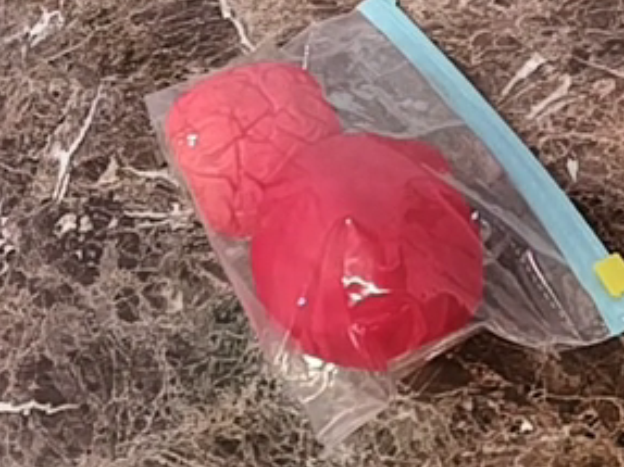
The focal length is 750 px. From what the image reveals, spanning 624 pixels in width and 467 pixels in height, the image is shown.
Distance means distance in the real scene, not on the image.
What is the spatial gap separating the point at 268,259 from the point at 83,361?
0.524 ft

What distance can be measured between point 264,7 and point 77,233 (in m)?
0.150

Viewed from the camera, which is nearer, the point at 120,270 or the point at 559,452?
the point at 559,452

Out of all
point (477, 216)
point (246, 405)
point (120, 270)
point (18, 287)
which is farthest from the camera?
point (18, 287)

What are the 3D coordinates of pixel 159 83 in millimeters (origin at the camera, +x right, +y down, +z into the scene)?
(-80, -79, 381)

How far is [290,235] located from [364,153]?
36mm

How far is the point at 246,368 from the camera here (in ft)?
0.987

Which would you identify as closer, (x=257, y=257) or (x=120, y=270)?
(x=257, y=257)

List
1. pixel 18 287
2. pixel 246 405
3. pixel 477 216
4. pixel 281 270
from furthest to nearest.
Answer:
pixel 18 287, pixel 246 405, pixel 477 216, pixel 281 270

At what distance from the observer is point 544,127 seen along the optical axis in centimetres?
27.5

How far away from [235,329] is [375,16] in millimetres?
152

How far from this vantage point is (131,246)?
13.87 inches

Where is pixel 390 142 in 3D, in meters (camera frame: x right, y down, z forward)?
(0.025, -0.029, 0.237)

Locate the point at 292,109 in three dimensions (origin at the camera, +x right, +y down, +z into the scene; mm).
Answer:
(-7, -44, 265)

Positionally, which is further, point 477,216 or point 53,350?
point 53,350

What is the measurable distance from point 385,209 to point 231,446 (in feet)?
0.432

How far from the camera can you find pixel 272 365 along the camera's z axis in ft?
0.967

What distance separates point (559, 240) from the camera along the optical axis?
232 millimetres

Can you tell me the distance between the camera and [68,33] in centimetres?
43.9

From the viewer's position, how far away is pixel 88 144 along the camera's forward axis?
1.287ft

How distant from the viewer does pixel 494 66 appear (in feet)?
0.964

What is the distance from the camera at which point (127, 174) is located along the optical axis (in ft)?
1.213

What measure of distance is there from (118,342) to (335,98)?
149 mm
